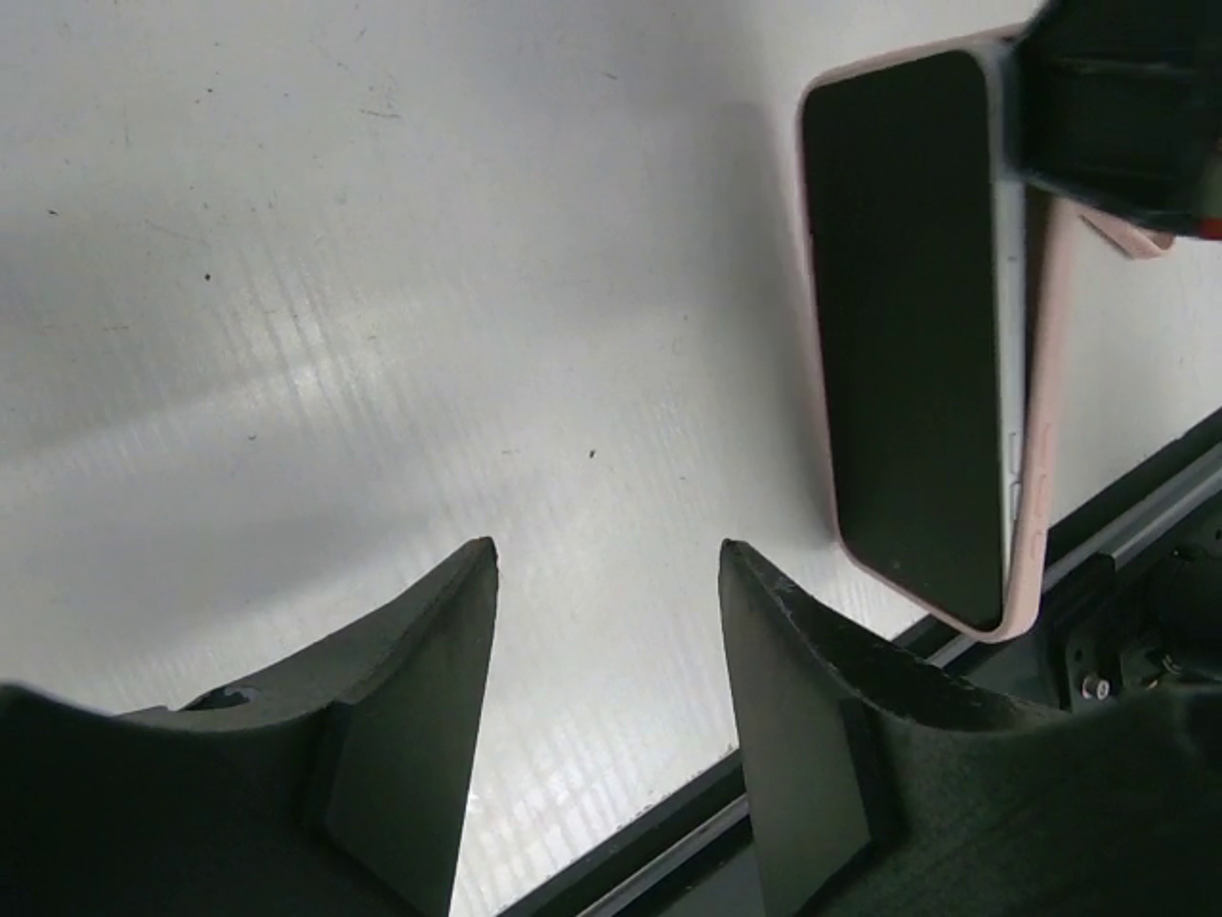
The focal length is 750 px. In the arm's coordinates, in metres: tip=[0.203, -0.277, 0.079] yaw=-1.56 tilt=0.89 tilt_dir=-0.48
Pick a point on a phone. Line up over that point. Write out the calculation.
Phone: at (905, 316)
Going straight down, the gripper lands at: (483, 504)
Error right in the image ≈ 0.098 m
Error up in the image ≈ 0.052 m
Image right, in the arm's axes = (cos(yaw), sin(yaw)) = (cos(-1.56), sin(-1.56)) = (0.011, -1.000)
Image up, in the arm's axes = (-sin(yaw), cos(yaw)) = (1.000, 0.011)
Move = error right × image right + error up × image up = 0.098 × (0.011, -1.000) + 0.052 × (1.000, 0.011) = (0.053, -0.097) m
Target = tip + move = (0.203, -0.277) + (0.053, -0.097) = (0.256, -0.374) m
Distance to move = √(0.053² + (-0.097)²) = 0.111 m
Already lined up (within 0.02 m)? 0.111 ≥ 0.02, so no
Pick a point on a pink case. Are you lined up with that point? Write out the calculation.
Pink case: at (1041, 383)
Going straight down, the gripper lands at: (483, 504)
Error right in the image ≈ 0.107 m
Error up in the image ≈ 0.035 m
Image right, in the arm's axes = (cos(yaw), sin(yaw)) = (cos(-1.56), sin(-1.56)) = (0.011, -1.000)
Image up, in the arm's axes = (-sin(yaw), cos(yaw)) = (1.000, 0.011)
Move = error right × image right + error up × image up = 0.107 × (0.011, -1.000) + 0.035 × (1.000, 0.011) = (0.036, -0.107) m
Target = tip + move = (0.203, -0.277) + (0.036, -0.107) = (0.239, -0.384) m
Distance to move = √(0.036² + (-0.107)²) = 0.113 m
Lined up (within 0.02 m)? 0.113 ≥ 0.02, so no
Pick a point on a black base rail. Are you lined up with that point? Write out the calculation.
Black base rail: at (1070, 554)
Going straight down, the gripper lands at: (483, 504)
Error right in the image ≈ 0.304 m
Error up in the image ≈ -0.052 m
Image right, in the arm's axes = (cos(yaw), sin(yaw)) = (cos(-1.56), sin(-1.56)) = (0.011, -1.000)
Image up, in the arm's axes = (-sin(yaw), cos(yaw)) = (1.000, 0.011)
Move = error right × image right + error up × image up = 0.304 × (0.011, -1.000) + (-0.052) × (1.000, 0.011) = (-0.049, -0.305) m
Target = tip + move = (0.203, -0.277) + (-0.049, -0.305) = (0.154, -0.582) m
Distance to move = √((-0.049)² + (-0.305)²) = 0.309 m
Lined up (within 0.02 m)? 0.309 ≥ 0.02, so no
